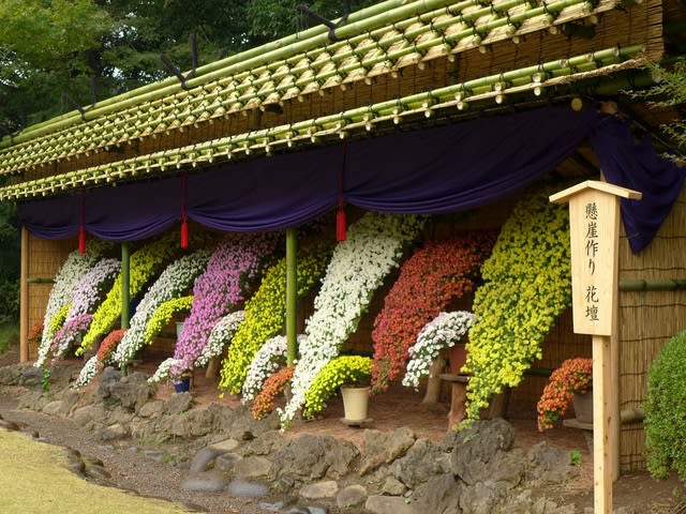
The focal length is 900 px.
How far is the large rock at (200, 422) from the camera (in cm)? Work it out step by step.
Edges: (200, 408), (200, 437)
True span ≈ 31.8 cm
Span in the image = 437 - 408 = 29 px
Depth = focal length · true span / span in the image = 900 · 31.8 / 29 = 986.9 cm
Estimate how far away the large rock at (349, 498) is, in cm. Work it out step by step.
Edges: (335, 497), (367, 497)
True span ≈ 26.5 cm
Span in the image = 367 - 335 = 32 px
Depth = focal length · true span / span in the image = 900 · 26.5 / 32 = 745.3 cm
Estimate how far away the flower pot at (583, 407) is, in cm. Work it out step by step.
Edges: (588, 390), (588, 424)
True span ≈ 26.2 cm
Span in the image = 424 - 390 = 34 px
Depth = focal length · true span / span in the image = 900 · 26.2 / 34 = 693.5 cm
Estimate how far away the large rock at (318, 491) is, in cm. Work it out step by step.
Edges: (299, 492), (338, 487)
True span ≈ 34.0 cm
Span in the image = √((338 - 299)² + (492 - 487)²) = 39 px
Depth = focal length · true span / span in the image = 900 · 34.0 / 39 = 784.6 cm
